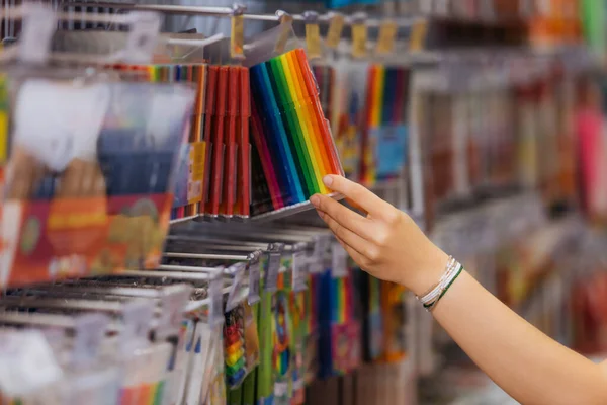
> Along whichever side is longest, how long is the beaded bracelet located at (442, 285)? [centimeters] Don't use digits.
Six centimetres.
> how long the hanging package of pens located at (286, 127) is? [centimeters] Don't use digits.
Twenty-one centimetres.
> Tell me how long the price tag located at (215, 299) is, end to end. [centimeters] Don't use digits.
Six centimetres.
